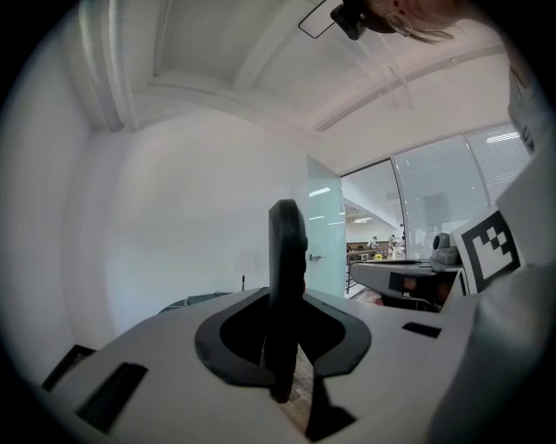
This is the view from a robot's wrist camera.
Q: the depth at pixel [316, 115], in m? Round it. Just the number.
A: 2.04
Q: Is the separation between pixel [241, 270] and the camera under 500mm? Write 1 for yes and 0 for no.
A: 0
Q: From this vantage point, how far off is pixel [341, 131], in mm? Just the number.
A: 2061
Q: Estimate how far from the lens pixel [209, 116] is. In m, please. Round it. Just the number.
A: 1.04
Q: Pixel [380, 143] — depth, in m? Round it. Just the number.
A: 1.55
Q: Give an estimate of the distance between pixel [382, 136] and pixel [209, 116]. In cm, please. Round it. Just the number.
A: 240
